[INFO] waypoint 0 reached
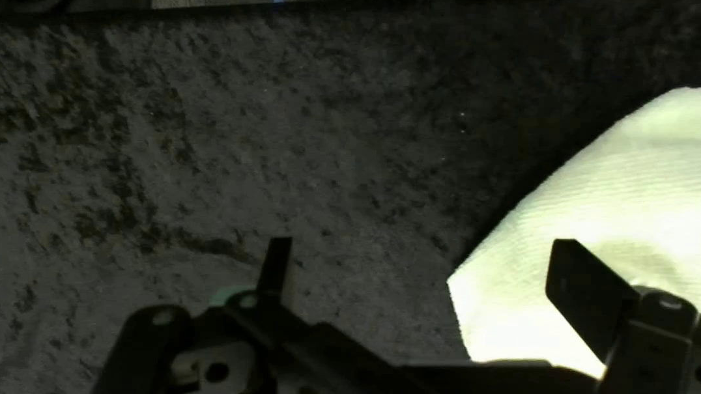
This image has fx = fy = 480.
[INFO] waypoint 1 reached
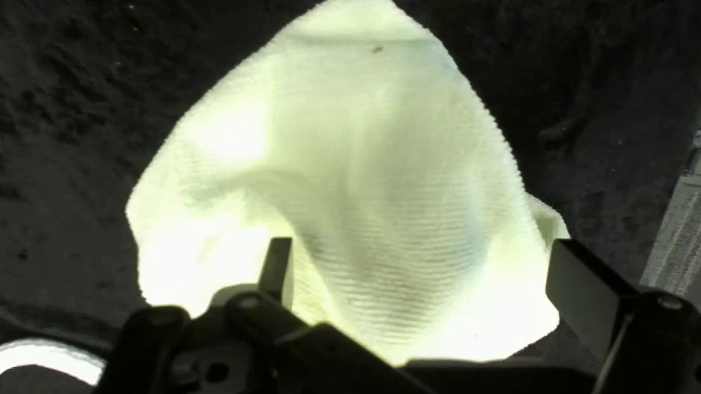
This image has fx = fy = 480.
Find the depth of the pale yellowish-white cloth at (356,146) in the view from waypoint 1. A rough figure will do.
Looks like 172 millimeters.

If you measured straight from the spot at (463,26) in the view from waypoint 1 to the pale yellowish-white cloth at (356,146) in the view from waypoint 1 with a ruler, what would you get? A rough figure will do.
They're about 75 millimeters apart.

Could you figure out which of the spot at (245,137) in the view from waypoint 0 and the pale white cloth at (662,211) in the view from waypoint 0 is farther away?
I'd go with the spot at (245,137) in the view from waypoint 0.

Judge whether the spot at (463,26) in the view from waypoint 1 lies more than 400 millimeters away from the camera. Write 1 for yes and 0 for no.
0

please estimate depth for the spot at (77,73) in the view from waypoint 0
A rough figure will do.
Somewhere near 265 millimeters.

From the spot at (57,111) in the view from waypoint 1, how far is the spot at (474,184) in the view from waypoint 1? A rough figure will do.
Around 184 millimeters, point to point.

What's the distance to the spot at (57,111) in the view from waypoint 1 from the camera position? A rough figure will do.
210 millimeters from the camera.

